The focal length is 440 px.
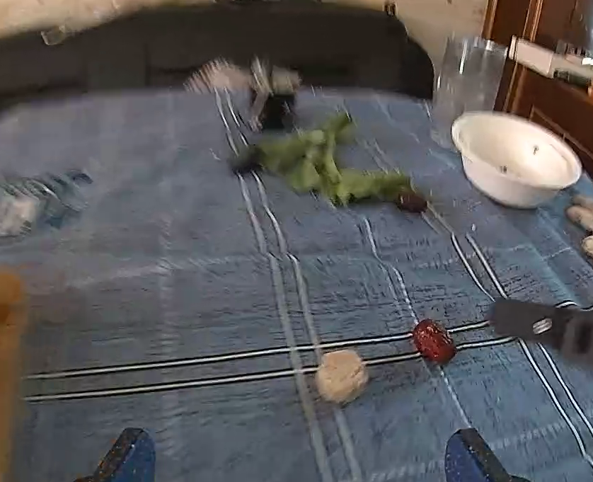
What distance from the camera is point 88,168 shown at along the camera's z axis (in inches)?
17.02

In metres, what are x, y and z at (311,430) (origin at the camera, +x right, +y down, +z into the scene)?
(0.008, 0.095, 0.205)

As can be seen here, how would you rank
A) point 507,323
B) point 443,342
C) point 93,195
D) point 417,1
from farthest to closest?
point 417,1 → point 93,195 → point 443,342 → point 507,323

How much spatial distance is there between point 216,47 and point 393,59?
549 mm

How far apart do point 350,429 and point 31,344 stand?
20.1 centimetres

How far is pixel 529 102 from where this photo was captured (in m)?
1.06

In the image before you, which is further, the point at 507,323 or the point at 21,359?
the point at 21,359

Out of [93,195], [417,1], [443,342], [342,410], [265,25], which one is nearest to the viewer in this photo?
[342,410]

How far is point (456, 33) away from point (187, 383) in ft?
5.46

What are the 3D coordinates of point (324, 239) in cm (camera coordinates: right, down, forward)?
(2.1, -0.1, 33.2)

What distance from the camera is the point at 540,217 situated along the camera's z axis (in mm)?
416

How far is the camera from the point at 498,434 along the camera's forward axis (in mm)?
206

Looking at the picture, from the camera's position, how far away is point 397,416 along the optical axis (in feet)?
0.70

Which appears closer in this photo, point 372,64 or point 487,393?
point 487,393

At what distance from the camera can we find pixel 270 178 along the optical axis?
0.42 metres

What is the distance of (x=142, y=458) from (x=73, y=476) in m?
0.11

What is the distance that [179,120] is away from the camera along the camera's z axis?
54.9 cm

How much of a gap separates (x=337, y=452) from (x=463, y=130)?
38.9cm

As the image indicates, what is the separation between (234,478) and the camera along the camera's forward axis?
179 mm

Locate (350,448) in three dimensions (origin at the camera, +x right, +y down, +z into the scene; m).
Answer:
(0.027, 0.102, 0.197)

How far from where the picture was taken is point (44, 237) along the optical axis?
0.33 meters

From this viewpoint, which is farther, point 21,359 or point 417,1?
point 417,1

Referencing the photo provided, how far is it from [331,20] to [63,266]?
123.5cm
